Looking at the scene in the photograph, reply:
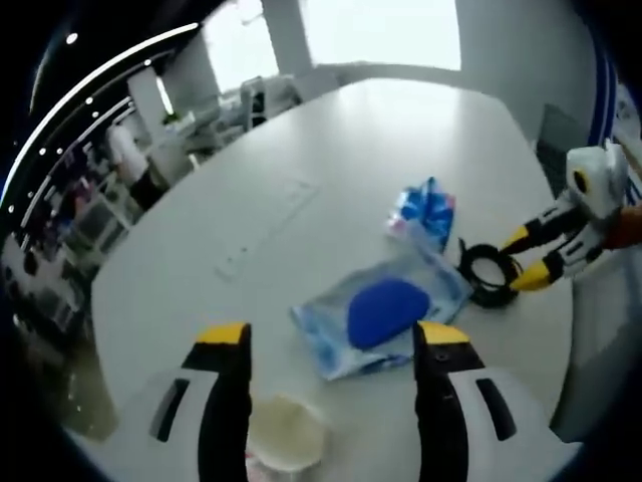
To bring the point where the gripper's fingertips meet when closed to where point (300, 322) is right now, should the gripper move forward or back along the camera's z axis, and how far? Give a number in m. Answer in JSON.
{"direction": "forward", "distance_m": 0.113}

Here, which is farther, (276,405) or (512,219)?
(512,219)

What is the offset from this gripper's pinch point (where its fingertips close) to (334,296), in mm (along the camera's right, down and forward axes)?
(8, 25, 140)

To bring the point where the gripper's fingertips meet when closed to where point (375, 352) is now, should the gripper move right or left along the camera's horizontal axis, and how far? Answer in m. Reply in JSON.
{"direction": "right", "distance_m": 0.055}

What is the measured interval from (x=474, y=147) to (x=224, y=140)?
2202 mm

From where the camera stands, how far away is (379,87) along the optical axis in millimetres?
1125

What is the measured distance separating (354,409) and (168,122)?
356.3 centimetres

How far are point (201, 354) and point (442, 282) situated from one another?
0.273 m

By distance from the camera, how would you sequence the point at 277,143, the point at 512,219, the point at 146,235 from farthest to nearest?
the point at 277,143 > the point at 146,235 > the point at 512,219

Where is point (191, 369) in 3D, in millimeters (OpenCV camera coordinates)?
(-57, 53, 60)

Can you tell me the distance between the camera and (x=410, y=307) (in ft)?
0.778

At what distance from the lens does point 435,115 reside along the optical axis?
67.3cm

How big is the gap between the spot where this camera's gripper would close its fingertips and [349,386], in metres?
0.145

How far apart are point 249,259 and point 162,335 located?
0.232 m

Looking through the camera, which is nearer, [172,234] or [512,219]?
[512,219]

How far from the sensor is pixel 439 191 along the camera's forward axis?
350 millimetres

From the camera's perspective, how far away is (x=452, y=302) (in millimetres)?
231

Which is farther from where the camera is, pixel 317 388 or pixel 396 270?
pixel 396 270

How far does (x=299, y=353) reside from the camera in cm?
23.6

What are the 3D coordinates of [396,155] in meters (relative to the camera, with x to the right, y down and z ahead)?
(0.169, -0.210, 0.496)

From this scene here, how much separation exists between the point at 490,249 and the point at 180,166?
303.9cm

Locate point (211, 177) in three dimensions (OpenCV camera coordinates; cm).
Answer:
(-39.4, -20.0, 60.9)

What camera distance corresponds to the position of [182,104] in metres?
3.425

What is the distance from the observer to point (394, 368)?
20.6 centimetres

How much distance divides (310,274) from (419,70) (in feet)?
7.383

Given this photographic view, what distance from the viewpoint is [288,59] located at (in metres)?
2.029

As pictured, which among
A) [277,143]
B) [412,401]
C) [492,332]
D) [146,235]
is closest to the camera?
[412,401]
